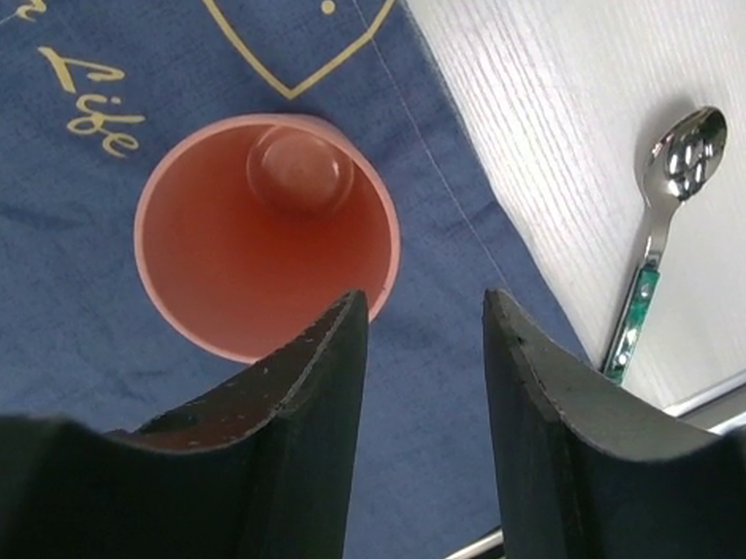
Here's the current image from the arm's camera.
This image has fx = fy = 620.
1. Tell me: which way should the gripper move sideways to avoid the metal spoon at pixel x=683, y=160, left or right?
left
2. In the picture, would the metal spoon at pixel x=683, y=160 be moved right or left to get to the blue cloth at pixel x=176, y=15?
left
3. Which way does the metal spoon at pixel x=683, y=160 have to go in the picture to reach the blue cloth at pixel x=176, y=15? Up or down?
up
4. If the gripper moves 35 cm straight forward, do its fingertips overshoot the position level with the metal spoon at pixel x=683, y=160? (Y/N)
Y
